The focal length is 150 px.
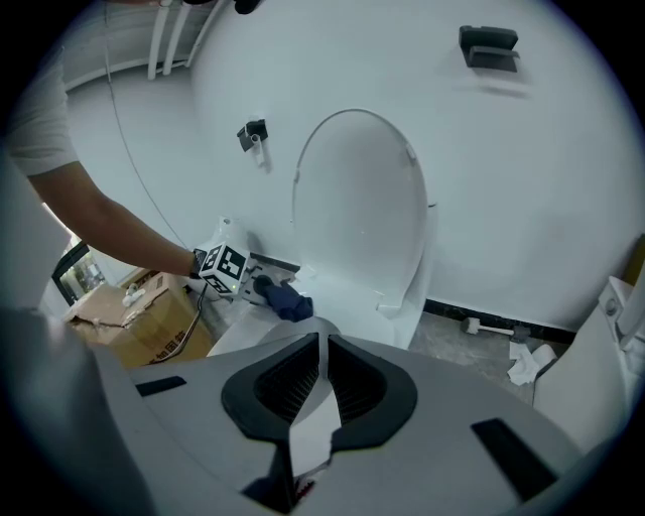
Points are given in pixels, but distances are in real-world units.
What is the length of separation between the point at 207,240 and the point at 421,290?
189.7 centimetres

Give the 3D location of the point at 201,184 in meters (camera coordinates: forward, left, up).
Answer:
(1.248, 1.295, 0.796)

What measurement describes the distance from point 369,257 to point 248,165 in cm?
108.7

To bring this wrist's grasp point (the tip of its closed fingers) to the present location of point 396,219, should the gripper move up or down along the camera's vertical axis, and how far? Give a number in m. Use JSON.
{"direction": "up", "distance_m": 0.133}

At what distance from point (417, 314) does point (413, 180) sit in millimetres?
276

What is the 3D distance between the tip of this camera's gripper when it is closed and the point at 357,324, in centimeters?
21.4

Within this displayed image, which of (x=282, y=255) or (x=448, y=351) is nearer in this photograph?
(x=448, y=351)

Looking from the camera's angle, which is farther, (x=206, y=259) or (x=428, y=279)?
(x=428, y=279)

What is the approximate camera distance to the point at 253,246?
58.16 inches

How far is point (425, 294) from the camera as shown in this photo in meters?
0.301

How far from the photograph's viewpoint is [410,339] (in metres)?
0.264

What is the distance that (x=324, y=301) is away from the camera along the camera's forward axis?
1.209 feet

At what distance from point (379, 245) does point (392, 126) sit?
0.236 meters

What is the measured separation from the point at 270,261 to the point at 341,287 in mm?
1171

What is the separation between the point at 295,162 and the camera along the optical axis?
71.1 centimetres

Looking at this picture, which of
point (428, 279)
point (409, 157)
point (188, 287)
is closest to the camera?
point (409, 157)

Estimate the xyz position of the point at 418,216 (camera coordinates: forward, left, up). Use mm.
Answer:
(242, -170, 80)

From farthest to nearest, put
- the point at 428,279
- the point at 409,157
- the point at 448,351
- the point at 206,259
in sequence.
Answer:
the point at 448,351 → the point at 428,279 → the point at 206,259 → the point at 409,157

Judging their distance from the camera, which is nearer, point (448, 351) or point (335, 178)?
point (335, 178)

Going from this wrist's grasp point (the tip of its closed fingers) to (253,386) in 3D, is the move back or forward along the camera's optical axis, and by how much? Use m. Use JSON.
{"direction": "back", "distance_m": 0.058}

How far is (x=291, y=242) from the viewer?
3.564 feet

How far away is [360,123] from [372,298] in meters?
0.373

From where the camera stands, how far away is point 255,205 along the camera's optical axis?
3.603 feet

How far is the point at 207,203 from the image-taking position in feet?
4.409

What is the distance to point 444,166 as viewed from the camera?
1.217ft

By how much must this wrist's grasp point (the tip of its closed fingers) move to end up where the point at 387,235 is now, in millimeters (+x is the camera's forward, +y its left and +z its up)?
(189, -137, 104)

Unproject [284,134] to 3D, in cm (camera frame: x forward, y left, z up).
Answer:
(64.8, 20.4, 65.8)
